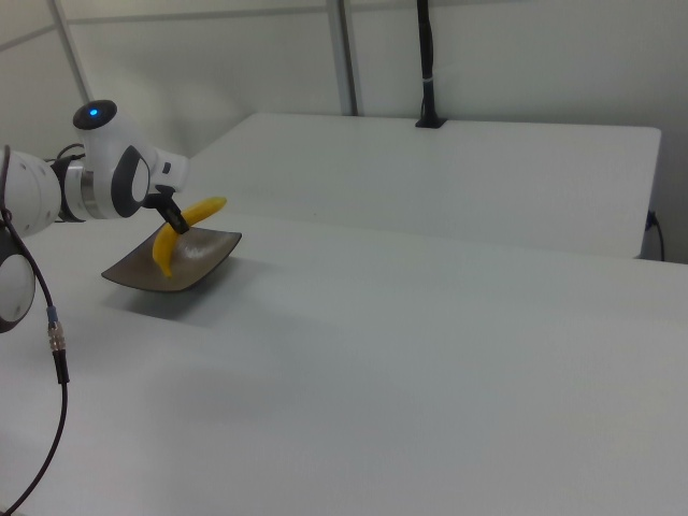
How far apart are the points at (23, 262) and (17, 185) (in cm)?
12.0
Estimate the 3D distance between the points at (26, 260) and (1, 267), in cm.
4.1
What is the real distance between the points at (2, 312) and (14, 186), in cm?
16.6
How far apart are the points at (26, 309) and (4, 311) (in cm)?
3.4
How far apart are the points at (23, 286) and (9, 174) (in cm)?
15.2
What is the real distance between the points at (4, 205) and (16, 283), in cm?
11.8
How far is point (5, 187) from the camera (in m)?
0.72
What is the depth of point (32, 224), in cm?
77.3
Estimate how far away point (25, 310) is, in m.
0.67
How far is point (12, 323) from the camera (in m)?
0.66
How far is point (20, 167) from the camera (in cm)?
75.4
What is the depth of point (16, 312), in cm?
65.2
